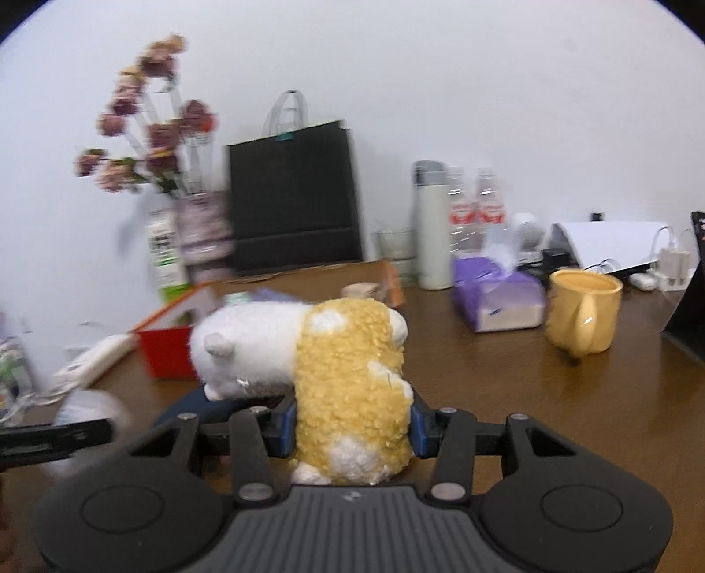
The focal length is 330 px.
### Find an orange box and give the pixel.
(172,348)

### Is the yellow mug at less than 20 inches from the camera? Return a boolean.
True

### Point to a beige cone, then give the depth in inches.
I don't see a beige cone.

